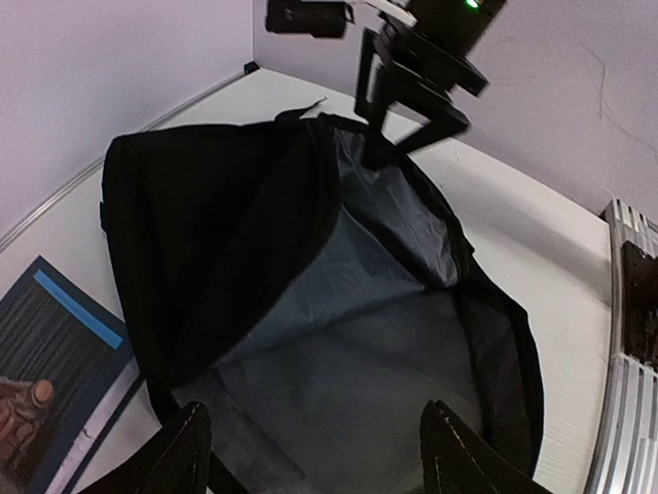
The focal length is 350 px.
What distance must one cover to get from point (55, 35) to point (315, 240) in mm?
422

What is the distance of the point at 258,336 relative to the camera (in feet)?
0.800

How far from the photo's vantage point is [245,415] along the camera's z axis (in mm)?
230

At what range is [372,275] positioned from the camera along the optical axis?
28.4cm

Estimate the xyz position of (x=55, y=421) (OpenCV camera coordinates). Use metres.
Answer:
(-0.207, 0.141, 0.193)

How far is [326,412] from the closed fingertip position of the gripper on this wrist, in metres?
0.167

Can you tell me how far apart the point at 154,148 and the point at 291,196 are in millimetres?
139

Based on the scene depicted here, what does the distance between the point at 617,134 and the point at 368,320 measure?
47.8 centimetres

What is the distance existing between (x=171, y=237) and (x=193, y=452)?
0.705 feet

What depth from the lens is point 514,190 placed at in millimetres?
461

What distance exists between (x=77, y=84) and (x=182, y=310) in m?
0.371

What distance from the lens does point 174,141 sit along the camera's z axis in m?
0.291

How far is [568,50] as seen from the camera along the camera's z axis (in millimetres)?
356

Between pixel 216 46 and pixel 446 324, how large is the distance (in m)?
0.600

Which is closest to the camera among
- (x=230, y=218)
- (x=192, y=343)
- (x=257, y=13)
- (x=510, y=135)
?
(x=192, y=343)

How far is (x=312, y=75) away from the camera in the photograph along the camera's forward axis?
0.626m

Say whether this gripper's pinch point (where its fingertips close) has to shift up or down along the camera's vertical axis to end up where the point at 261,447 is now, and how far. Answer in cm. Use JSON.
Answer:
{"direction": "down", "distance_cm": 9.2}

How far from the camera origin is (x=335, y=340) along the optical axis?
11.00 inches

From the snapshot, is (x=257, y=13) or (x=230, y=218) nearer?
(x=230, y=218)

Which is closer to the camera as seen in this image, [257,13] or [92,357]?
[92,357]

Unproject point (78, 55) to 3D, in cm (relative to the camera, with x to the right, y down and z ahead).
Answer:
(-32.2, -24.7, 34.4)

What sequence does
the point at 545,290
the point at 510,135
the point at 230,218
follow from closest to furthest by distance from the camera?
the point at 230,218 < the point at 545,290 < the point at 510,135

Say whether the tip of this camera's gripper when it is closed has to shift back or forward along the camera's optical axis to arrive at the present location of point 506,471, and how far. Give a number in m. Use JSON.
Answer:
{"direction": "back", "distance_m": 0.039}

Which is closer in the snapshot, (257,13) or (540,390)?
(540,390)

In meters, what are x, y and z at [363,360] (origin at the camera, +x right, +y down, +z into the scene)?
(0.035, 0.097, 0.271)

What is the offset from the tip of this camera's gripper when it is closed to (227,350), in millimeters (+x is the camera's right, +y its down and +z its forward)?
(-60, 19, 121)

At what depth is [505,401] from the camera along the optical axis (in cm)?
23.5
